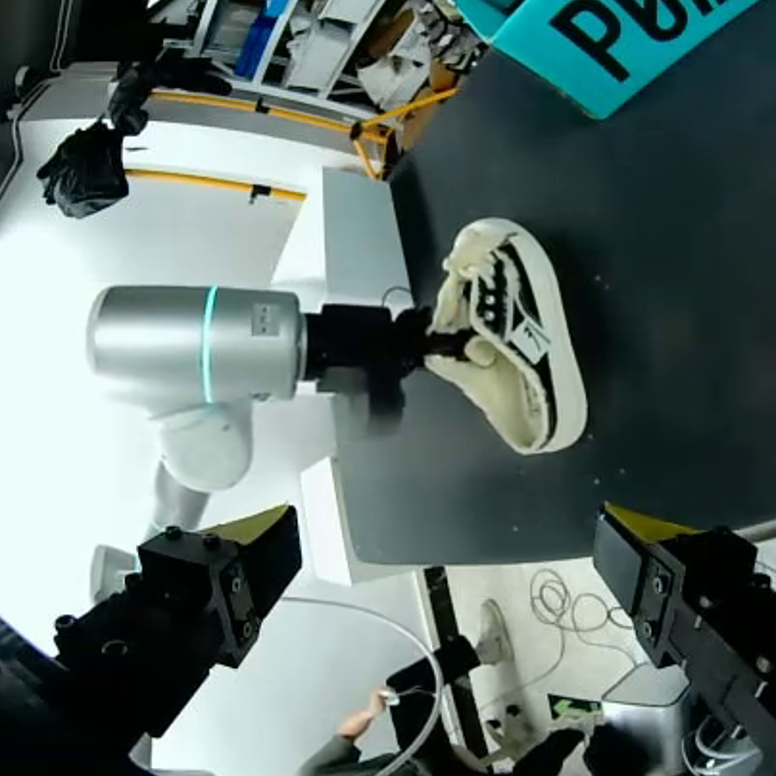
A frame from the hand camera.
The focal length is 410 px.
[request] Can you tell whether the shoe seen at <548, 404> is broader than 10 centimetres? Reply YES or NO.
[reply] YES
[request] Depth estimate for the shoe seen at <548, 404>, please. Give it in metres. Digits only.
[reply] 0.34
